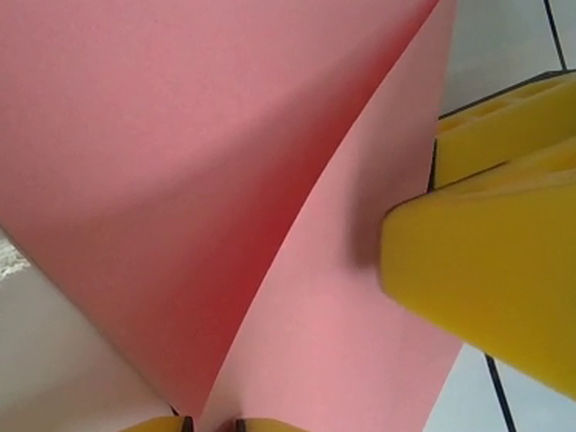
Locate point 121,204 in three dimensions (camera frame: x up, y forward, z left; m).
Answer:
(0.002, 0.111, 0.031)

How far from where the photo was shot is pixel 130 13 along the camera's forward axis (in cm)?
11.6

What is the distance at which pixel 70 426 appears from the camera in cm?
10.1

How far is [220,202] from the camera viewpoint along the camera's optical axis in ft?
0.42

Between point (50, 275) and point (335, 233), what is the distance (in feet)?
0.23

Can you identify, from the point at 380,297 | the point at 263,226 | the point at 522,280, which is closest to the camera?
the point at 522,280

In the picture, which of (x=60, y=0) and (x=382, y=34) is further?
(x=382, y=34)

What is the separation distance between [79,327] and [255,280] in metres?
0.04

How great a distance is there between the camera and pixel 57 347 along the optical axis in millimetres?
100

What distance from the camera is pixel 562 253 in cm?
8.5

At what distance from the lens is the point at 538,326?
0.291ft

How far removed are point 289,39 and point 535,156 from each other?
0.219 feet

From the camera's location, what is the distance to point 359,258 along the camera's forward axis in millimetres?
149

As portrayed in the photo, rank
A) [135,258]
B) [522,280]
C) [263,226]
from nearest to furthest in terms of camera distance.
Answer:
[522,280] → [135,258] → [263,226]

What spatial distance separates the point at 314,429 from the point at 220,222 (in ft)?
0.17

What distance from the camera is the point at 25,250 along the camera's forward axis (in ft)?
0.32

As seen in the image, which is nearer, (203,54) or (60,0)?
(60,0)

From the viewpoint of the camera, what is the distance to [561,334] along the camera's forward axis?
0.09 meters

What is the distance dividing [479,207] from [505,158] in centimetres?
5.0

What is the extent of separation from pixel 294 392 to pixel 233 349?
0.75 inches

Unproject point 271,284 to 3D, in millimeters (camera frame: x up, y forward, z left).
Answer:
(-15, 133, 4)

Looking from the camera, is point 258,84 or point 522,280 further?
point 258,84

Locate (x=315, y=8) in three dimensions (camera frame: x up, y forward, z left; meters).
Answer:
(0.051, 0.153, -0.007)
